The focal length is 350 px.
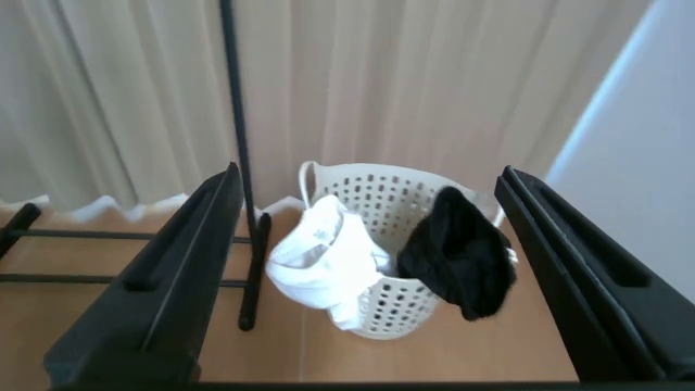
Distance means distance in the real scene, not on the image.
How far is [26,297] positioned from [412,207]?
108.3 centimetres

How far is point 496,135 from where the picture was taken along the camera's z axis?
113.3 cm

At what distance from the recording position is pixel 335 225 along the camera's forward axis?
74.5cm

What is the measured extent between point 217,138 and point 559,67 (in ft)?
3.351

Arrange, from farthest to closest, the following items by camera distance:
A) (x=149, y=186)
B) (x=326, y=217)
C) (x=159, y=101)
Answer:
1. (x=149, y=186)
2. (x=159, y=101)
3. (x=326, y=217)

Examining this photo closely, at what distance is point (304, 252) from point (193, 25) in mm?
642

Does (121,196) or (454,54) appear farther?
(121,196)

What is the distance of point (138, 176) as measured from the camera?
3.679ft

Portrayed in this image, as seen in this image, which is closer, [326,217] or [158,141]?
[326,217]

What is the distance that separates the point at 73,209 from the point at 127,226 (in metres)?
0.197

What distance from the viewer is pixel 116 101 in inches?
37.57

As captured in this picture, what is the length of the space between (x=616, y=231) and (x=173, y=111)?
50.43 inches

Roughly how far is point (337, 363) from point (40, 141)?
1.034 metres

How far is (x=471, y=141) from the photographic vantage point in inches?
45.18

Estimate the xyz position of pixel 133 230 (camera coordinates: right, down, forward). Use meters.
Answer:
(-0.694, 0.121, 1.149)

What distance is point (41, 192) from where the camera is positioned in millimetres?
1181

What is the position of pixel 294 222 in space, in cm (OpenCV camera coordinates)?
(-17.7, 9.8, 124.1)

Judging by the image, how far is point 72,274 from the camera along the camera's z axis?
1.008 meters

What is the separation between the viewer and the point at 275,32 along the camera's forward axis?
91.1 cm

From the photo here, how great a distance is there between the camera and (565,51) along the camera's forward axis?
0.951 m

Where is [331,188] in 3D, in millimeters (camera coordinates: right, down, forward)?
(-37, -15, 944)

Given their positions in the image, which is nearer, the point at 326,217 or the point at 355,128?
the point at 326,217

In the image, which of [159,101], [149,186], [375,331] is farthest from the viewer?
[149,186]
